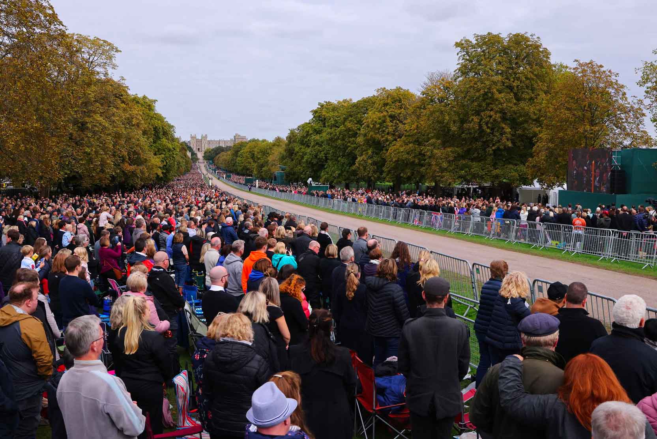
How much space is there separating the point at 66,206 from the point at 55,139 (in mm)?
3667

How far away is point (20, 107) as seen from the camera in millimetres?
23562

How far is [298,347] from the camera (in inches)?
188

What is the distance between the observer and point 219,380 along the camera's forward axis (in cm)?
441

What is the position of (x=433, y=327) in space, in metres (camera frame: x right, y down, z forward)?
(0.90, 0.92, 4.64)

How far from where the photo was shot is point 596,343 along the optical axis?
4203 millimetres

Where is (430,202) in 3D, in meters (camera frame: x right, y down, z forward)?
(5.94, -0.97, 31.84)

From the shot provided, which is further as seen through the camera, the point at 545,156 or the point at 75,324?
the point at 545,156

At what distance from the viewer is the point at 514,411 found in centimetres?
340

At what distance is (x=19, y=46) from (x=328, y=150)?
181ft

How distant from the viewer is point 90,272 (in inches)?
487

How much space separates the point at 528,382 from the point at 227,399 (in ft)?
7.67

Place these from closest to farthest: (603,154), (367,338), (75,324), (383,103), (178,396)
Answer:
1. (75,324)
2. (178,396)
3. (367,338)
4. (603,154)
5. (383,103)

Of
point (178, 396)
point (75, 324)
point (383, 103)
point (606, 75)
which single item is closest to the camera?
point (75, 324)

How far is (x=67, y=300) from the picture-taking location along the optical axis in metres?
7.43

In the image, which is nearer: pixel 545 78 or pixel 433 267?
pixel 433 267

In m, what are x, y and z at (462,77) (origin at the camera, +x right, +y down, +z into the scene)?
(10.94, -11.61, 44.59)

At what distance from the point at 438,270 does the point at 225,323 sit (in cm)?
344

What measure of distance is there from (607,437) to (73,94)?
36175mm

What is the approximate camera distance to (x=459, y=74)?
4419 cm

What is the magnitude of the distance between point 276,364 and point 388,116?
5557 centimetres

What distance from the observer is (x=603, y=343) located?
413 cm

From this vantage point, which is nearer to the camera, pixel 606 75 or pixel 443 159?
pixel 606 75
